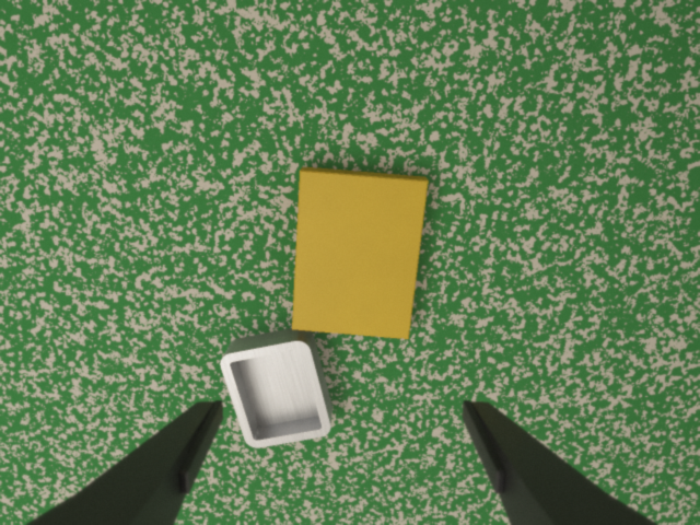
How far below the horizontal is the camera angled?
72 degrees
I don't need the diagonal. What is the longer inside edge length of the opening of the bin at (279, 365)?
6.3 cm
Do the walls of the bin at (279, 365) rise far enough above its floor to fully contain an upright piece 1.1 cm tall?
yes
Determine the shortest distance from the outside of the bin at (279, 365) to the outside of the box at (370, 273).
0.5 cm
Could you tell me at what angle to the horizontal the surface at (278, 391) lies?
0 degrees
